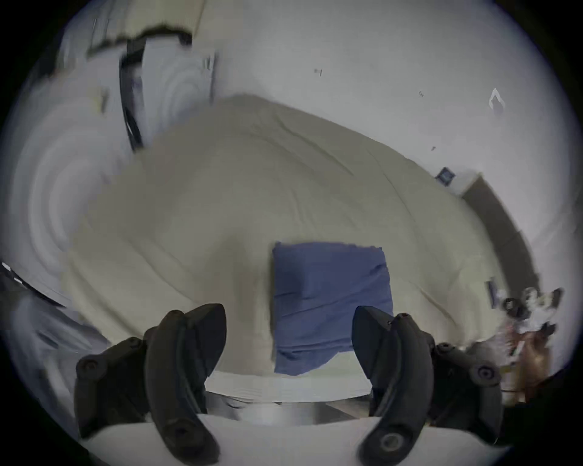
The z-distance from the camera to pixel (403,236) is 44.9 cm.
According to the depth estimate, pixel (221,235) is 31.5 cm from the camera.
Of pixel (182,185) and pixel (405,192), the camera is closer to pixel (182,185).
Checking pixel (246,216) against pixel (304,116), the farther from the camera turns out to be pixel (304,116).
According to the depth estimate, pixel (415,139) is 86.3 cm from the camera.
